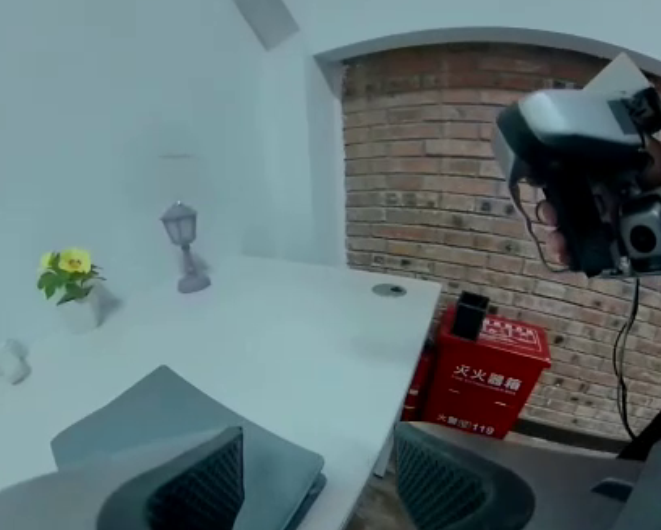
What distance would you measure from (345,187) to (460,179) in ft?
1.348

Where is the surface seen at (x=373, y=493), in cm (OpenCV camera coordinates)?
(16.2, 77.9, 61.8)

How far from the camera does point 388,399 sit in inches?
8.00

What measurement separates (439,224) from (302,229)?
46.9 cm

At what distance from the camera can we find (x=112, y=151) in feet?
1.309

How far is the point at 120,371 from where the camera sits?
8.92 inches

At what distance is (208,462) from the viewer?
0.052 metres

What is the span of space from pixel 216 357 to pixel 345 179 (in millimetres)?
826

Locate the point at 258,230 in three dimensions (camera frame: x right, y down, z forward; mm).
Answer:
(-241, -119, 812)

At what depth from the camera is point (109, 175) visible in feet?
1.317

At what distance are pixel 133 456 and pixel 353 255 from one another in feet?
3.204

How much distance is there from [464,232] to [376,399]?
2.432 ft

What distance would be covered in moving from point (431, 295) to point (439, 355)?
1.315ft

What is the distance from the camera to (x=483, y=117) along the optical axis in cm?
66.0

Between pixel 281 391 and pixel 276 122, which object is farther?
pixel 276 122

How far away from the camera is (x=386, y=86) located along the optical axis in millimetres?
773

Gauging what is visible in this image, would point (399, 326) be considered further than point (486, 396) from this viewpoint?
No

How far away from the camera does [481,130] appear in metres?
0.672

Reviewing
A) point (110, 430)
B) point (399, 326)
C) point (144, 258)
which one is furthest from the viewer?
point (144, 258)

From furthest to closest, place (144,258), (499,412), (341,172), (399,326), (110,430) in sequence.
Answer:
(341,172)
(499,412)
(144,258)
(399,326)
(110,430)

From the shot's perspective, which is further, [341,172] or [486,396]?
[341,172]

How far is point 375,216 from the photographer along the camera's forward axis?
91.9 cm

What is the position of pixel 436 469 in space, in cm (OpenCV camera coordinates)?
(3.3, 6.0, 5.5)
